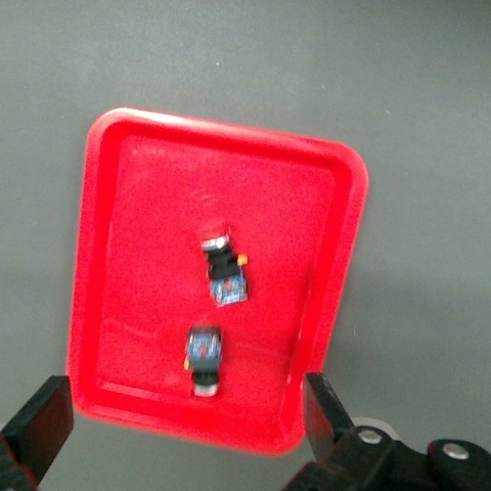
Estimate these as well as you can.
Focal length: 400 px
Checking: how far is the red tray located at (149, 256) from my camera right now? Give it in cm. 42.3 cm.
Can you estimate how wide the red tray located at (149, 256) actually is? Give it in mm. 269 mm.
